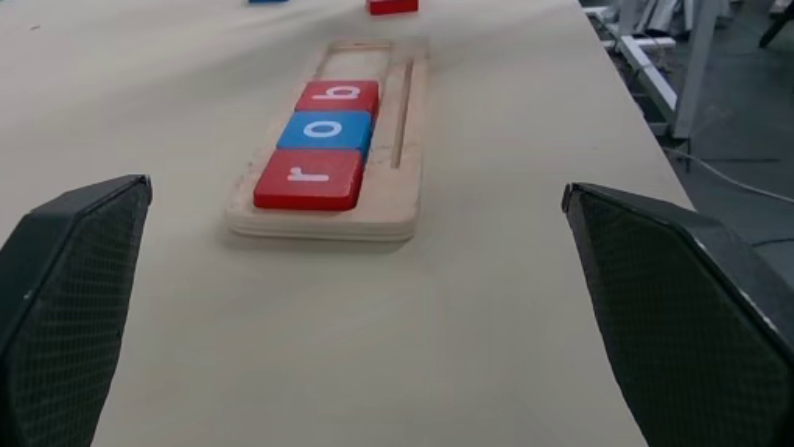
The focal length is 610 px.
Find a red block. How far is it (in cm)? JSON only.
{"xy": [302, 178], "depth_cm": 19.9}
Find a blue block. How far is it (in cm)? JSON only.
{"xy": [343, 128], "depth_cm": 22.7}
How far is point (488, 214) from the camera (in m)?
0.196
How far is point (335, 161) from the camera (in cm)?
20.6
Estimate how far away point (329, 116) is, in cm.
23.6
